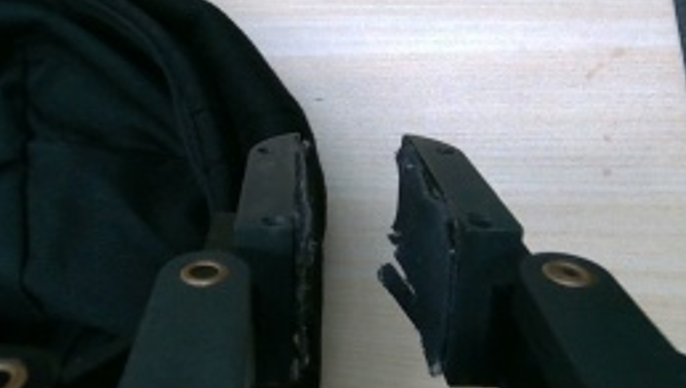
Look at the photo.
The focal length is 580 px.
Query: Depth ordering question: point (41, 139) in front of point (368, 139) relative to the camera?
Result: yes
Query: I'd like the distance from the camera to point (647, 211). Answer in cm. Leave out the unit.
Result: 19.0
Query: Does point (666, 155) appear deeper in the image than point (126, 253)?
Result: yes
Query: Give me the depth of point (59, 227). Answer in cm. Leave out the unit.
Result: 16.0
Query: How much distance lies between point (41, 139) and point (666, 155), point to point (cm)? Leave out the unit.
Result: 19.8
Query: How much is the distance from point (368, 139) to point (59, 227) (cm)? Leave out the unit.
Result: 10.5
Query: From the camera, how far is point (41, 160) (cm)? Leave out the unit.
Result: 16.8
